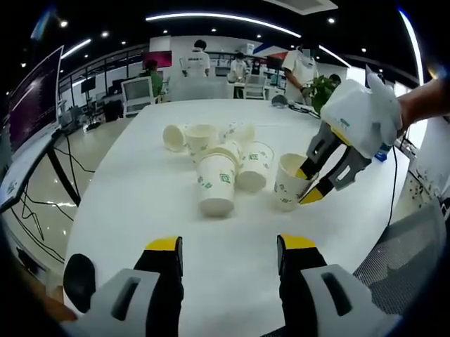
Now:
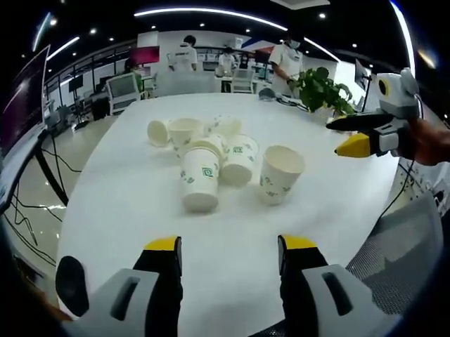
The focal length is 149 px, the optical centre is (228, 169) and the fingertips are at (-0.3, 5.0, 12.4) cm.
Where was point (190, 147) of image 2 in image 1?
[207, 153]
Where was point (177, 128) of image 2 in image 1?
[194, 135]
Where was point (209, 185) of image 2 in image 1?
[226, 191]
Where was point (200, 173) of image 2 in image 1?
[217, 178]
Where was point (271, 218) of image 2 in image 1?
[284, 224]
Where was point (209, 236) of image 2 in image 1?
[224, 240]
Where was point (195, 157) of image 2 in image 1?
[212, 163]
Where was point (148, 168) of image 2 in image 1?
[163, 172]
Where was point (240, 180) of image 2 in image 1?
[255, 186]
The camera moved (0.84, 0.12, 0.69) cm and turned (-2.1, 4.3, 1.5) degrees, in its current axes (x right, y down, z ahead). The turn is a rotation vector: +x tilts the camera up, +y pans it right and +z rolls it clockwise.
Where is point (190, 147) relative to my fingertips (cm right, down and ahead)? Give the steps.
Match in image 1: (207, 153)
Lens distortion: small
With the camera's turn undone = (207, 153) rotated by (2.1, -4.3, -1.5) degrees = (195, 148)
Shift in x = 195 - 190 = 5 px, too small to triangulate
Depth ≈ 26.6 cm
Right of the camera = (x - centre x) * depth / focal length = (190 - 228) * 26.6 / 149 = -6.8 cm
Down from the camera = (y - centre y) * depth / focal length = (147 - 169) * 26.6 / 149 = -3.9 cm
From the fingertips = (right, down, depth) - fingertips = (-6.8, -3.9, 26.6) - (-0.3, 5.0, 12.4) = (-6.5, -8.9, 14.2) cm
Is that point where the fingertips would close? no
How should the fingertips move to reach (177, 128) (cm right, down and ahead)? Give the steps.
Match in image 1: (194, 135)
Lens distortion: small
With the camera's turn undone = (194, 135) rotated by (2.1, -4.3, -1.5) degrees = (181, 130)
Shift in x = 181 - 177 = 4 px, too small to triangulate
Depth ≈ 28.2 cm
Right of the camera ≈ -10.3 cm
Down from the camera ≈ -8.1 cm
From the fingertips = (right, down, depth) - fingertips = (-10.3, -8.1, 28.2) - (-0.3, 5.0, 12.4) = (-10.0, -13.1, 15.8) cm
Is that point where the fingertips would close? no
